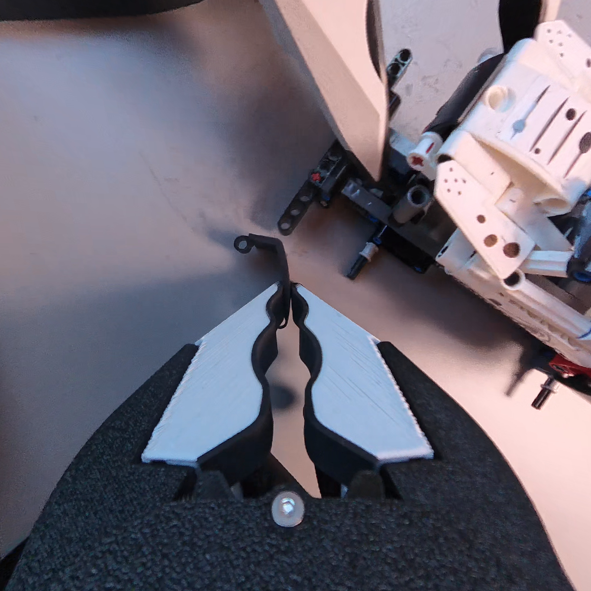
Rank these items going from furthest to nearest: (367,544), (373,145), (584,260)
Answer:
(373,145) → (584,260) → (367,544)

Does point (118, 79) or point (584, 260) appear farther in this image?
point (118, 79)

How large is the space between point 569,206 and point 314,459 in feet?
0.324

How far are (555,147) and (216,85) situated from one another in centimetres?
14.7

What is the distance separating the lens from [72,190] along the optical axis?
0.150 meters

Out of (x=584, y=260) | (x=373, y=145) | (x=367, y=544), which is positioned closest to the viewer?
(x=367, y=544)

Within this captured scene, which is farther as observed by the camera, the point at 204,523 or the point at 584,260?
the point at 584,260

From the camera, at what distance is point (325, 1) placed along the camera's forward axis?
0.080m

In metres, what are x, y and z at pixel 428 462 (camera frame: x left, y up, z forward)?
(-0.028, -0.036, 0.061)

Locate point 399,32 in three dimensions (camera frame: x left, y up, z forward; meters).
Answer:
(-0.053, 0.135, 0.166)

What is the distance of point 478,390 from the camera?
16.1 centimetres

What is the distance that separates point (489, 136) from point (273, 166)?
0.099 meters

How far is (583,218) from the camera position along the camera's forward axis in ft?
0.299

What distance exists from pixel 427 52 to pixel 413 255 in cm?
10.8

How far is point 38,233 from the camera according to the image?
5.80 inches

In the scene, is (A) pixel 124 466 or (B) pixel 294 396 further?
(B) pixel 294 396

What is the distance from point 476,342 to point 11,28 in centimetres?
27.9

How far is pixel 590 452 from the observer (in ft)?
0.538

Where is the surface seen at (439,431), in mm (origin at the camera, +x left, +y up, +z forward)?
(-33, -32, 67)

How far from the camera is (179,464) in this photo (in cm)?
6.0

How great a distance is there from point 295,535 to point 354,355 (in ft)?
0.170

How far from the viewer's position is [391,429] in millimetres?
68

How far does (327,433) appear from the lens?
0.219ft
